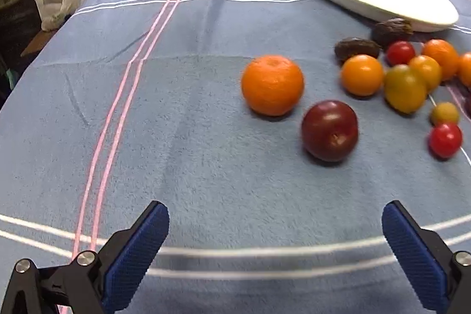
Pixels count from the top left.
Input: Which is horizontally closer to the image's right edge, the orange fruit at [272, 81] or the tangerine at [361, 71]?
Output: the tangerine
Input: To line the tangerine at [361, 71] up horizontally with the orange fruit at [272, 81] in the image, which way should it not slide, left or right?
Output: right
